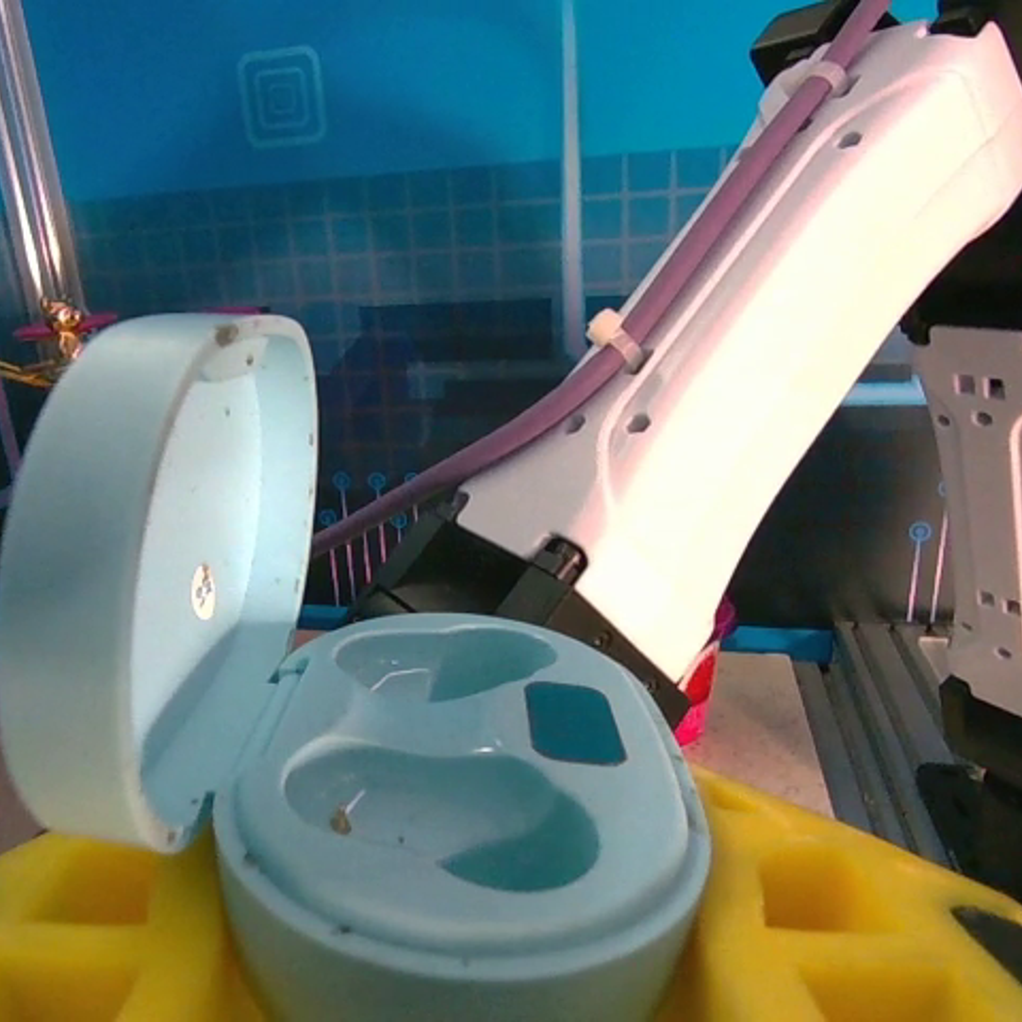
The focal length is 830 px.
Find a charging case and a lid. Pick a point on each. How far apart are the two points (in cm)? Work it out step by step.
Charging case: at (446, 799), depth ≈ 7.1 cm
Lid: at (124, 733), depth ≈ 5.2 cm
Offset across the image ≈ 2.3 cm
Depth offset = 7.1 - 5.2 = 1.9 cm
Total distance = sqrt(offset across the image^2 + depth offset^2) = sqrt(2.3^2 + 1.9^2) = 3.0 cm
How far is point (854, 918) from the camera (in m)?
0.067
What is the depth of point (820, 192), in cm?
20.3
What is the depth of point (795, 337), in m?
0.204
